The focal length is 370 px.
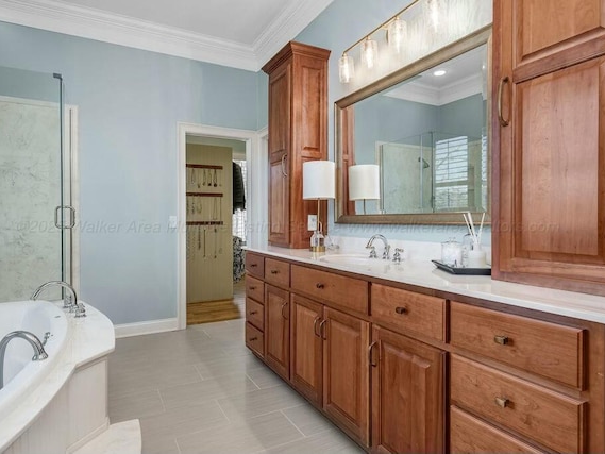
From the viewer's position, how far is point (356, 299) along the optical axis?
1.68 meters

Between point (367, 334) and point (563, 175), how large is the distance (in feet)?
3.05

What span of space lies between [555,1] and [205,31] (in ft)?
10.7

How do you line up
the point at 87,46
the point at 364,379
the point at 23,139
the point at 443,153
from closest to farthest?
the point at 364,379 → the point at 443,153 → the point at 23,139 → the point at 87,46

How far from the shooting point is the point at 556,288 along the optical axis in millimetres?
1171

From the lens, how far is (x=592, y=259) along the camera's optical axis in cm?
110

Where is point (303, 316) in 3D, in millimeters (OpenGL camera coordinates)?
(4, -511, -2113)

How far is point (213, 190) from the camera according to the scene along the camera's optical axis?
5193 mm

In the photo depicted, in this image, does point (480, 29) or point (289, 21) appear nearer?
point (480, 29)

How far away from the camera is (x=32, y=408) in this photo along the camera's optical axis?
3.48 feet

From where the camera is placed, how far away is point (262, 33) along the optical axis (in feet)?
12.1

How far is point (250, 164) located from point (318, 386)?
8.99ft

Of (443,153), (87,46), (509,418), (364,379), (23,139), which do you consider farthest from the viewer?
(87,46)

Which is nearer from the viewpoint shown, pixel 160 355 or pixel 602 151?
pixel 602 151

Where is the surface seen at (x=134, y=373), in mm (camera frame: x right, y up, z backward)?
(-1210, -1056, -2605)

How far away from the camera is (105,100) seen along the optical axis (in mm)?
3361

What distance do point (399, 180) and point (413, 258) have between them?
0.50 meters

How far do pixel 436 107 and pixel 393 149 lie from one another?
362mm

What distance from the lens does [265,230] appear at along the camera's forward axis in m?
3.99

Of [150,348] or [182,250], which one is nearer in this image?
[150,348]

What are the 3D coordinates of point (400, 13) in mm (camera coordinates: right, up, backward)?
(582, 1276, -2230)

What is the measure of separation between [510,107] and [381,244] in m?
1.21

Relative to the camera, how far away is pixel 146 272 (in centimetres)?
357
